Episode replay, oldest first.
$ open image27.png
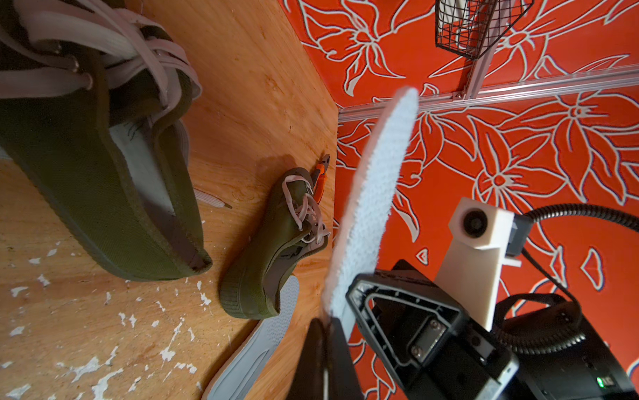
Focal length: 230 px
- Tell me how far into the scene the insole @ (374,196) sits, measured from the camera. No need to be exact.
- 0.10 metres
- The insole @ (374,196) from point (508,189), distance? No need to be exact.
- 0.71 metres
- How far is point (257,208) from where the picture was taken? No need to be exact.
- 0.37 metres
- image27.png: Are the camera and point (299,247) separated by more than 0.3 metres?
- yes
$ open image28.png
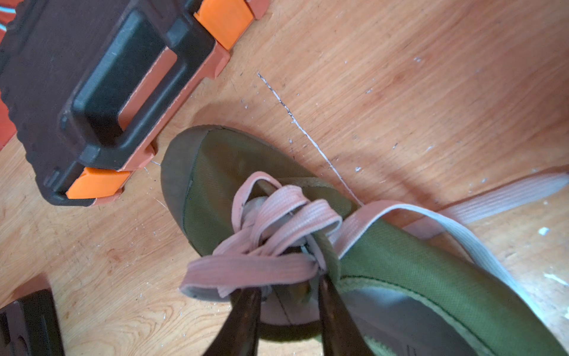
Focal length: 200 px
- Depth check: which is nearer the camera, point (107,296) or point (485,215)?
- point (485,215)
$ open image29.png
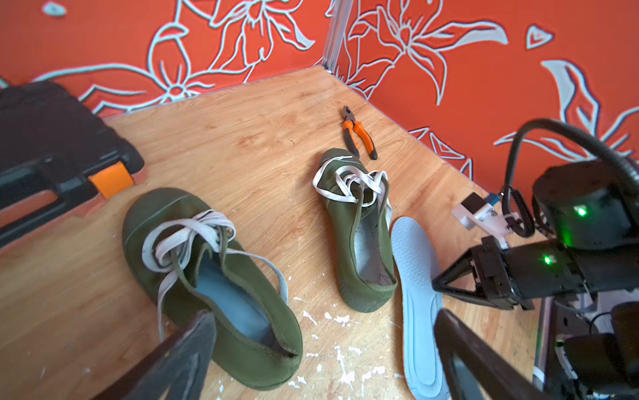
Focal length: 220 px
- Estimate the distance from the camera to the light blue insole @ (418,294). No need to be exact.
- 0.32 metres
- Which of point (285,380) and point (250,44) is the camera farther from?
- point (250,44)
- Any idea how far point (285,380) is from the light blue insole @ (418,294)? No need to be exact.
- 0.21 metres
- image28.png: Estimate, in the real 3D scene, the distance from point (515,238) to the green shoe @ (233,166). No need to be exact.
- 0.18 metres
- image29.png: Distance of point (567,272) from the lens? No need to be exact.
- 0.23 metres
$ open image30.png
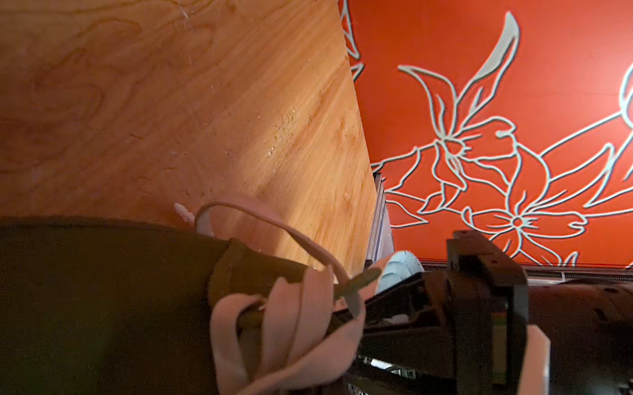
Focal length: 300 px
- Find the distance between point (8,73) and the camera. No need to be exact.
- 0.10 metres
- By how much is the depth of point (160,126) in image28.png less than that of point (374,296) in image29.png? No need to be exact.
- 0.08 metres
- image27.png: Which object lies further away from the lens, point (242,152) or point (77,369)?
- point (242,152)
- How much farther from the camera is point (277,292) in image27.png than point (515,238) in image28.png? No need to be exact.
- 0.19 metres
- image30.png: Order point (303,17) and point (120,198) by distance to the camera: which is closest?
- point (120,198)
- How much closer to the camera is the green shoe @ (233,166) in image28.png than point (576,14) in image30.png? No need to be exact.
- 0.28 metres
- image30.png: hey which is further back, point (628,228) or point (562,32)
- point (628,228)
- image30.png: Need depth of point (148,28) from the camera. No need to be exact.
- 0.14 metres
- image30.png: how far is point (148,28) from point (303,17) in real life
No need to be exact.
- 0.21 metres
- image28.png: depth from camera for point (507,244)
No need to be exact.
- 0.12 metres
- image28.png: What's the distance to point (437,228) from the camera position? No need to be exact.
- 0.14 metres
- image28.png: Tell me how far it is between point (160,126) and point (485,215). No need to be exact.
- 0.26 metres
